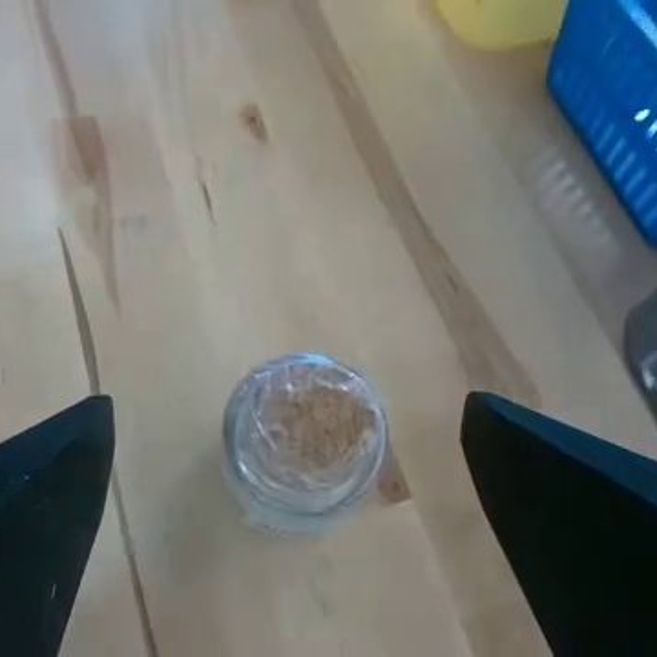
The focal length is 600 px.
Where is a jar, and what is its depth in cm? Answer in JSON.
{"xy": [305, 422], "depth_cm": 13.2}
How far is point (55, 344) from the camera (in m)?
0.199
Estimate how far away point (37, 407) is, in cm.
19.0
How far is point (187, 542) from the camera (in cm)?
17.5
